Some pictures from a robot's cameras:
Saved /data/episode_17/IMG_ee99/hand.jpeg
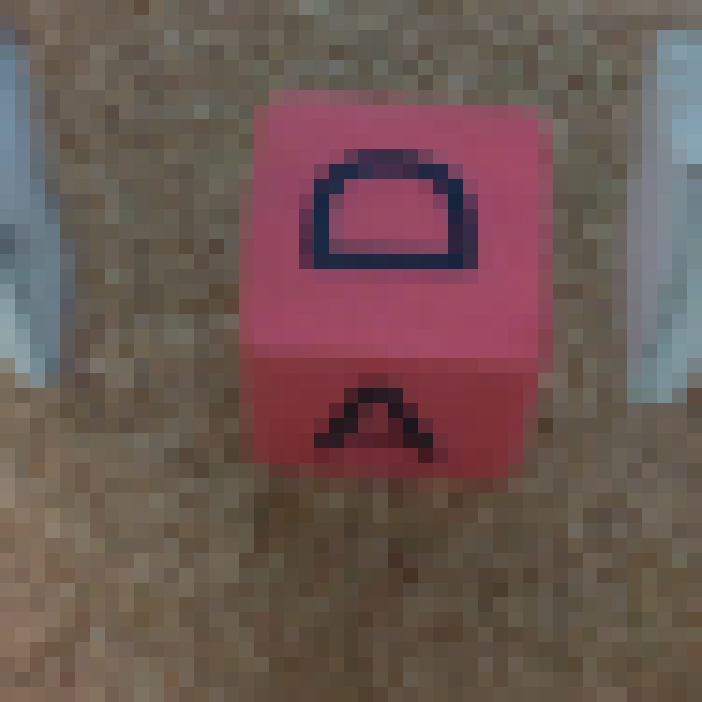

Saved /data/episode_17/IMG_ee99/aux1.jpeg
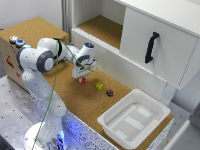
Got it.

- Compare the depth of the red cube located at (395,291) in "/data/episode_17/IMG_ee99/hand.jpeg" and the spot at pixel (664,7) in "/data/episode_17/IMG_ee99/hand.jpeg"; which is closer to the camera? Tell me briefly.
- The red cube located at (395,291) in "/data/episode_17/IMG_ee99/hand.jpeg", it seems.
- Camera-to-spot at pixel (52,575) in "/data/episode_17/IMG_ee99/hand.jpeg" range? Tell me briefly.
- I'd estimate 19.7 cm.
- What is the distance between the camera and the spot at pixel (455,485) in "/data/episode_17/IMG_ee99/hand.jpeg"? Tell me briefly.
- Looks like 20.1 cm.
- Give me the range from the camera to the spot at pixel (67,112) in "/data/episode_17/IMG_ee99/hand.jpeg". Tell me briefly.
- About 22.5 cm from the camera.
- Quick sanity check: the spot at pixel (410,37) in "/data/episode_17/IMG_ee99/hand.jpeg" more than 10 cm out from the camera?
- yes
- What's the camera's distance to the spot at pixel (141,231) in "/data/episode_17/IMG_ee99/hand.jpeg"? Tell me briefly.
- It's about 21.7 cm away.
